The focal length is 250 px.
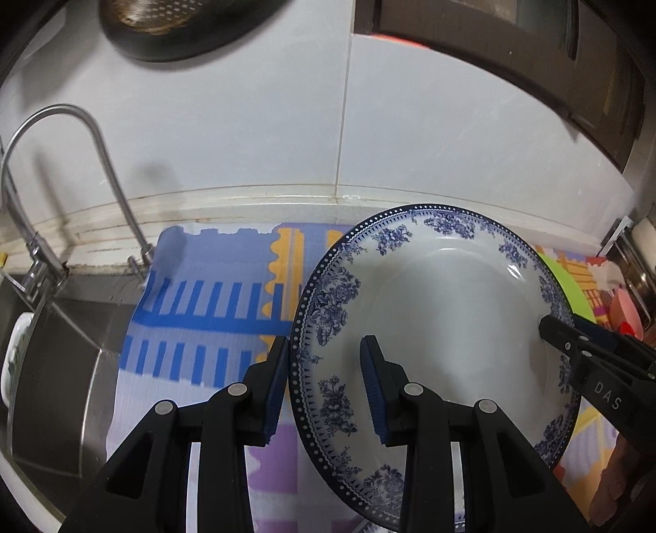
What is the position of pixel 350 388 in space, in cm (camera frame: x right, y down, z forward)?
(1.2, 5.3, 11.3)

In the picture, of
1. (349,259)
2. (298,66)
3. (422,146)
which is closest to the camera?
(349,259)

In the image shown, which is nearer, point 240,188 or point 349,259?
point 349,259

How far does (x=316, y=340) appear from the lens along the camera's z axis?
122mm

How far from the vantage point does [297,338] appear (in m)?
0.121

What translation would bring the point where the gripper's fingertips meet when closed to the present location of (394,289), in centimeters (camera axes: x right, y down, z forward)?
(4.3, -2.8, 2.0)

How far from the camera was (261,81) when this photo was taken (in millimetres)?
190

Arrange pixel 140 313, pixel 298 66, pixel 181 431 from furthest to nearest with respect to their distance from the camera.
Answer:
pixel 140 313 → pixel 298 66 → pixel 181 431

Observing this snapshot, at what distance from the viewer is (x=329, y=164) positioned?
0.274 metres

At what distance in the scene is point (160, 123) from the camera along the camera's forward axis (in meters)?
0.205

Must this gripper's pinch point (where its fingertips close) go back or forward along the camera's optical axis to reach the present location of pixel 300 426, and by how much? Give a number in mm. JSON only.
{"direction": "back", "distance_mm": 31}

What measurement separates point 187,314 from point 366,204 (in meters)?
0.249

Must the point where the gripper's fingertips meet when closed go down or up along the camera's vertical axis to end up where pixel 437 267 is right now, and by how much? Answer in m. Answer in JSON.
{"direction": "up", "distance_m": 0.043}

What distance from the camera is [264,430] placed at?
0.069 meters

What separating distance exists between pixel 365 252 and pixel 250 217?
206 mm

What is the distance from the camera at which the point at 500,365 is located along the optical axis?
0.446ft

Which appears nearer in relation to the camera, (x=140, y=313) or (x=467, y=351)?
(x=467, y=351)

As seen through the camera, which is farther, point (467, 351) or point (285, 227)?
point (285, 227)

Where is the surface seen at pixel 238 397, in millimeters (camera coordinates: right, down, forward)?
(-29, 40, 75)

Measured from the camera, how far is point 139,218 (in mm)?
290

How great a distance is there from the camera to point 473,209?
12.44 inches

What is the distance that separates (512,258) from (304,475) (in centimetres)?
23.6

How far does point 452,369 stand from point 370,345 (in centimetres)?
7.2

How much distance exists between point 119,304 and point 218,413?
0.998 feet

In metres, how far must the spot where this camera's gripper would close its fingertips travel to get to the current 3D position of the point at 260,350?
0.112

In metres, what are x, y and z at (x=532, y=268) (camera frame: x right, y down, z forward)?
(0.169, -0.009, 0.154)

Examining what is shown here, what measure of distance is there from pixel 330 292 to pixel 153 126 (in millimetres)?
286
